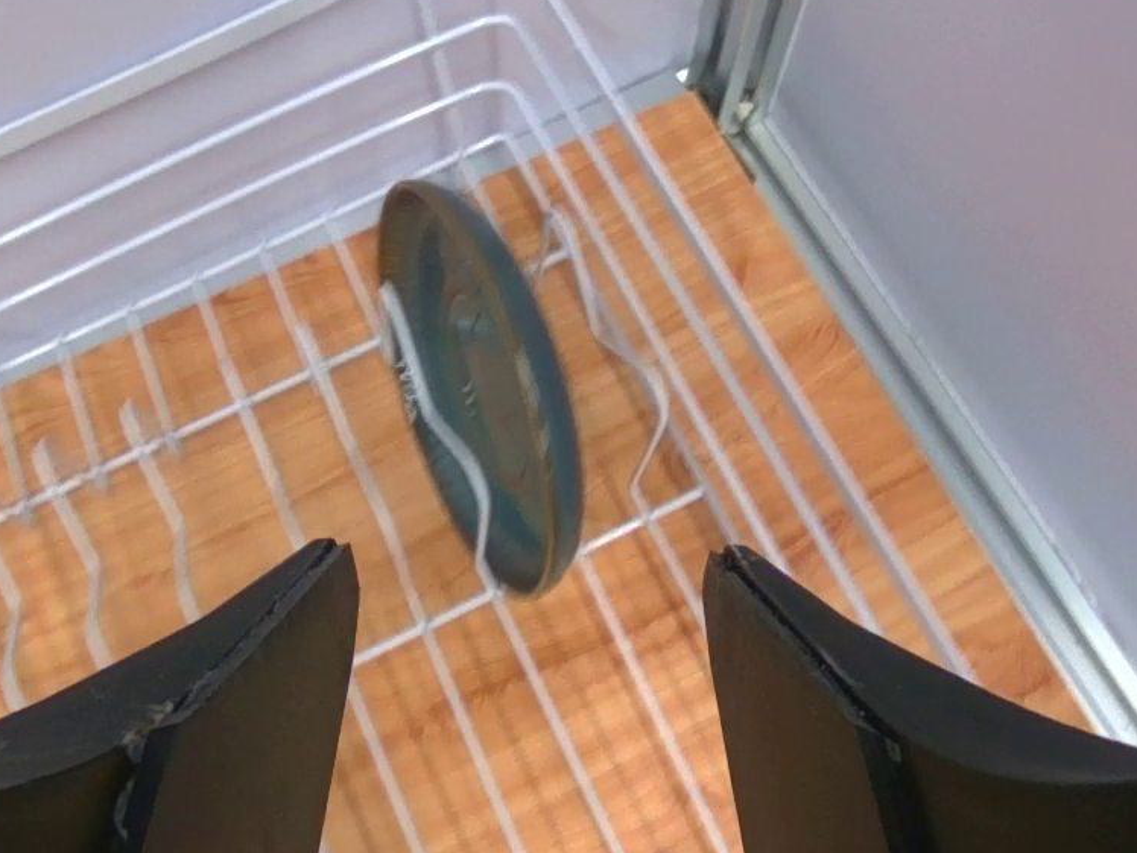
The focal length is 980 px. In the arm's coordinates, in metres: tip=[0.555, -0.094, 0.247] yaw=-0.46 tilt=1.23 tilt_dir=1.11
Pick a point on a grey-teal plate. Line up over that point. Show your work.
Grey-teal plate: pixel (479, 385)
Spot straight below the gripper: (539, 702)
Error right in the image ≈ -0.016 m
Error up in the image ≈ 0.084 m
Image right, in the arm's axes = (cos(yaw), sin(yaw)) = (cos(-0.46), sin(-0.46)) = (0.896, -0.444)
Image up, in the arm's axes = (-sin(yaw), cos(yaw)) = (0.444, 0.896)
Move = error right × image right + error up × image up = -0.016 × (0.896, -0.444) + 0.084 × (0.444, 0.896) = (0.023, 0.082) m
New position = tip + move = (0.555, -0.094) + (0.023, 0.082) = (0.578, -0.012) m
Length of the move = √(0.023² + 0.082²) = 0.085 m
Already lined up (within 0.02 m)? 0.085 ≥ 0.02, so no
